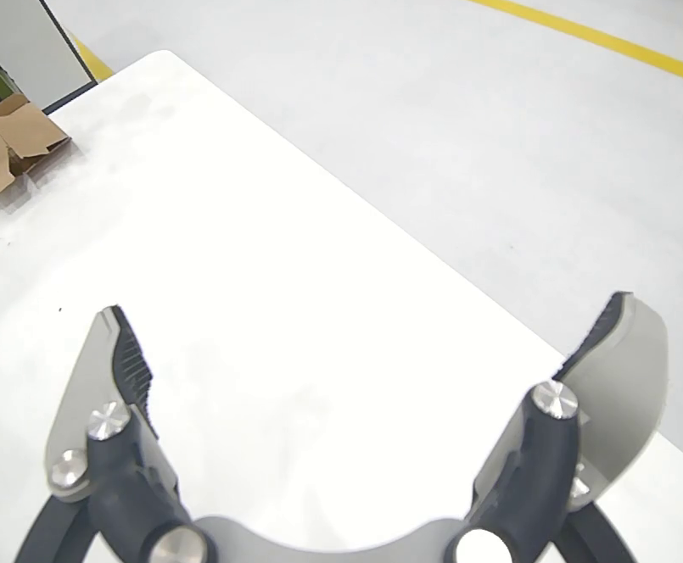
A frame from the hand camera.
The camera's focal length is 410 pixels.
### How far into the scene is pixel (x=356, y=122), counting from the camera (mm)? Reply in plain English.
Looks like 1412mm.

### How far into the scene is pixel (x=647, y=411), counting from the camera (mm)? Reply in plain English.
Looks like 73mm.

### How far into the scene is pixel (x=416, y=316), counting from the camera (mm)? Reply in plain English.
Looks like 359mm.

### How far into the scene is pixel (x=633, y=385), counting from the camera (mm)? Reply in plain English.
Looks like 74mm.

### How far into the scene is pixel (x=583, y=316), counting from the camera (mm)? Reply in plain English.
Looks like 952mm.

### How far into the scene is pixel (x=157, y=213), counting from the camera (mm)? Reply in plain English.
Looks like 473mm.

